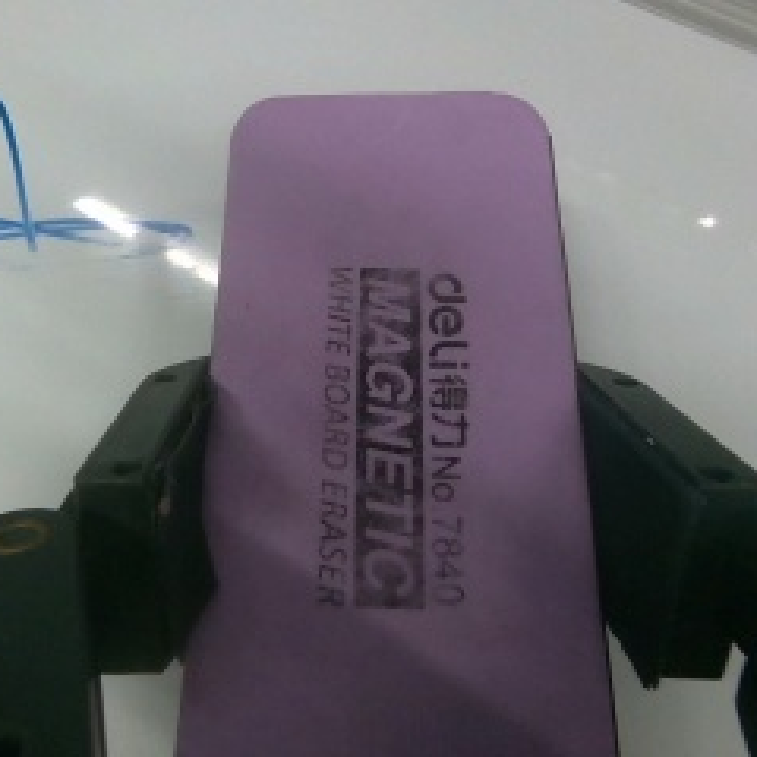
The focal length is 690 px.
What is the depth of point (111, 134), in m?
0.142
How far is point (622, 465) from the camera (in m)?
0.073
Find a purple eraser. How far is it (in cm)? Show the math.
Position in the image: (399, 638)
Edge pixels: (212, 425), (578, 425)
Span in the image = 578 - 212 = 366 px
True span ≈ 4.3 cm
Depth = focal length * true span / span in the image = 690 * 4.3 / 366 = 8.1 cm
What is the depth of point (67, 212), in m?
0.136
